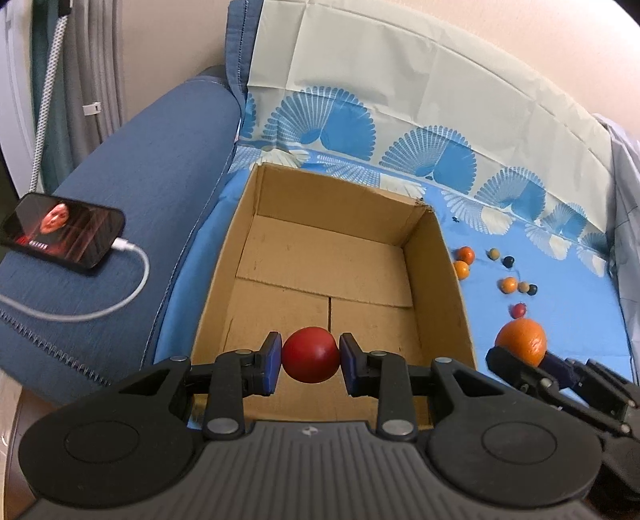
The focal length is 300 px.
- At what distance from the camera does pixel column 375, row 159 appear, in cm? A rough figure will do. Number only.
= 68
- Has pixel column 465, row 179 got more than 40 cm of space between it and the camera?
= yes
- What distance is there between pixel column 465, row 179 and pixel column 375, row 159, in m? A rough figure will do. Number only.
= 0.26
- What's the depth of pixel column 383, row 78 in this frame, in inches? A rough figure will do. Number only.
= 22
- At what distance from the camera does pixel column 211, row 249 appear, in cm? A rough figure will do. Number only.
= 45
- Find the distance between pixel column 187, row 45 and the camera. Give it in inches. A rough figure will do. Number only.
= 25
